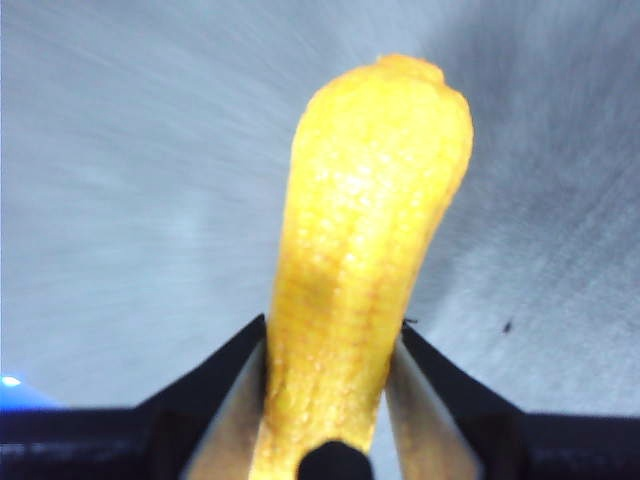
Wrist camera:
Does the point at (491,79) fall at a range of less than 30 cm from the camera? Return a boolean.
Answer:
True
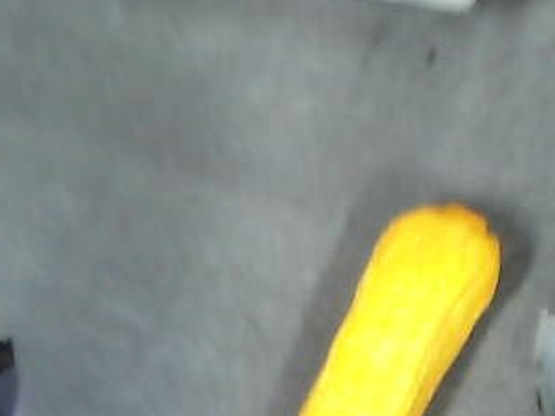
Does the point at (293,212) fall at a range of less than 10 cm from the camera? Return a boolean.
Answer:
False
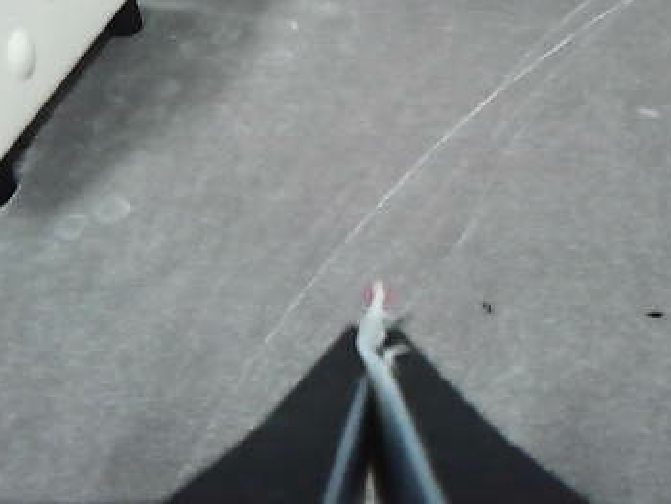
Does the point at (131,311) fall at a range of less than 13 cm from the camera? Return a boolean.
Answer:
False
